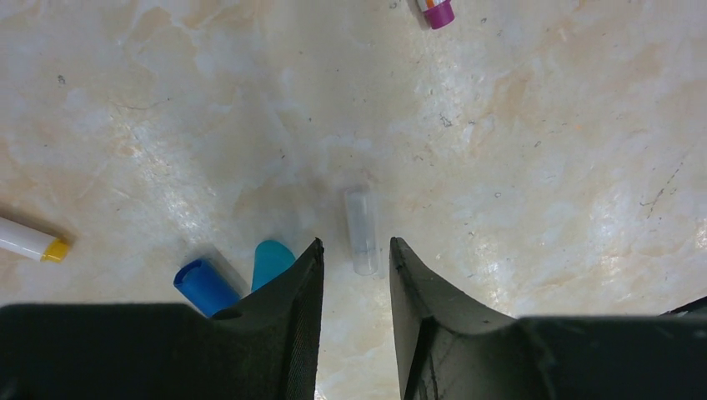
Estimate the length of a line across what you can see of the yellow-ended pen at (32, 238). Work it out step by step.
Real size ≈ 1.0 cm
Edge pixels: (27, 256), (36, 229)
Size in the image = √((36 − 27)² + (256 − 229)²) = 28 px
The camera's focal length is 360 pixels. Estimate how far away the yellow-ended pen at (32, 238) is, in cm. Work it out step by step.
Depth = focal length × real size / size in the image = 360 × 1.0 / 28 = 12.9 cm
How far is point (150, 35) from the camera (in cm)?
12.0
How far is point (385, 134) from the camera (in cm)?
14.9
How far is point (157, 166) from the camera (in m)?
0.138
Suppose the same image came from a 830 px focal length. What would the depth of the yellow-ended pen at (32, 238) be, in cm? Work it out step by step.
Depth = focal length × real size / size in the image = 830 × 1.0 / 28 = 29.6 cm
